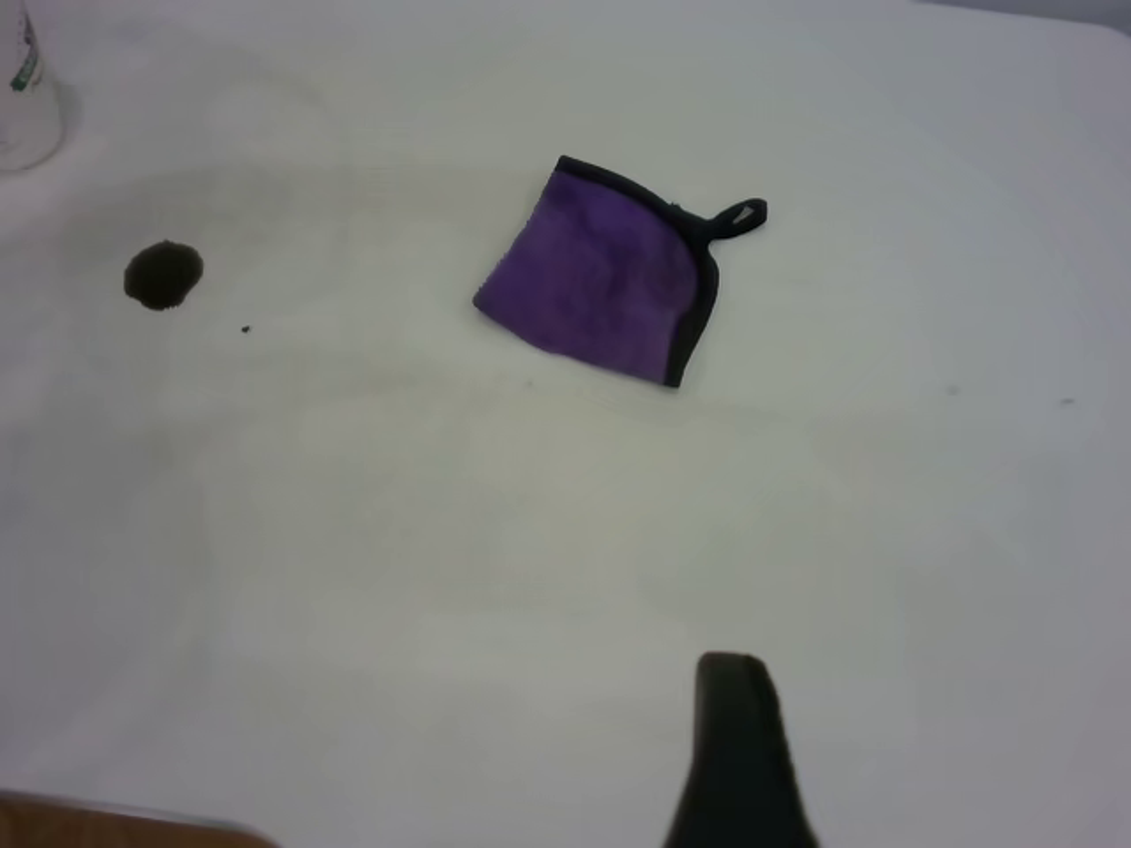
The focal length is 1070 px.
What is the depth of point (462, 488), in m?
0.527
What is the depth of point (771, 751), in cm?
10.2
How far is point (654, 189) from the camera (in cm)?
63.0
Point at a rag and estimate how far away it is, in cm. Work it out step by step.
Position in the image: (591, 292)
Opposite edges: (531, 212), (713, 307)
Apparent span = sqrt((713 - 531)**2 + (307 - 212)**2) = 205 px
True span ~ 11.4 cm
Depth = focal length * true span / apparent span = 1070 * 11.4 / 205 = 59.5 cm
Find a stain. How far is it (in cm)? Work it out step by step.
Position in the image: (163, 274)
Opposite edges: (140, 301), (185, 244)
Apparent span = sqrt((185 - 140)**2 + (301 - 244)**2) = 73 px
True span ~ 4.1 cm
Depth = focal length * true span / apparent span = 1070 * 4.1 / 73 = 60.1 cm
